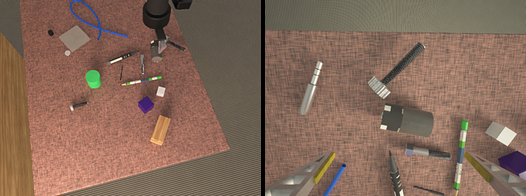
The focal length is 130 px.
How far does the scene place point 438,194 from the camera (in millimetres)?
200

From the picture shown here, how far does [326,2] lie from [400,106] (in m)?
1.07

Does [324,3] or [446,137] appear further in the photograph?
[324,3]

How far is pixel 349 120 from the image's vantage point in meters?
0.18

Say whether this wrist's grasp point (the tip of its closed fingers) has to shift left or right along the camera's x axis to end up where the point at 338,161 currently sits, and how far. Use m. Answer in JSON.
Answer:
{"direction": "left", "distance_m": 0.088}

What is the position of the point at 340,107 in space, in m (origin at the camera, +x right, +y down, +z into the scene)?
(-0.074, 0.013, 0.173)

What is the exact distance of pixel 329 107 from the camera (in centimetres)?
17.2

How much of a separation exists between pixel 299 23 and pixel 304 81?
3.347ft

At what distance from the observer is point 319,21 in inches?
34.60

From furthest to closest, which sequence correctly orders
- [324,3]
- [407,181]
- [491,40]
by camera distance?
1. [324,3]
2. [407,181]
3. [491,40]

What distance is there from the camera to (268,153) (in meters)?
0.18

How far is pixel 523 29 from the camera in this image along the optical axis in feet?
3.15

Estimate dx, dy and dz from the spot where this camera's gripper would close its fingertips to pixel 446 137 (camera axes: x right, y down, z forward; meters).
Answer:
(0.071, 0.012, 0.083)

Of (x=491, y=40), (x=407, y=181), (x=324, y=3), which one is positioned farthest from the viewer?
(x=324, y=3)

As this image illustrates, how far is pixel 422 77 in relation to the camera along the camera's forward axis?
0.17 metres

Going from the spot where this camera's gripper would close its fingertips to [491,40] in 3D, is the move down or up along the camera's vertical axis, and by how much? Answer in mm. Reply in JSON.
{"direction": "up", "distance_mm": 123}

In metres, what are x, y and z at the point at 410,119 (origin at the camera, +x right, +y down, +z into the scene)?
(0.017, 0.025, 0.147)

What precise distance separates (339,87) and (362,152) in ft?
0.32

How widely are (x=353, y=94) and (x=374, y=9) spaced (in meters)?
0.94

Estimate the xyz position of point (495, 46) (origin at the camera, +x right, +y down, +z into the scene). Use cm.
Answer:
(13.5, -6.9, 17.0)

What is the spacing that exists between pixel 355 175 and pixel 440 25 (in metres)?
1.05

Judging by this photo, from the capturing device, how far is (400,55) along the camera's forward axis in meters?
0.17

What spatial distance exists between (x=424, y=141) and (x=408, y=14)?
971 mm

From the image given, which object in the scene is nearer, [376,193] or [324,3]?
[376,193]

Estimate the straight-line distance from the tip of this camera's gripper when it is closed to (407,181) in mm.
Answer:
125

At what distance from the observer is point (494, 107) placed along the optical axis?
0.18m
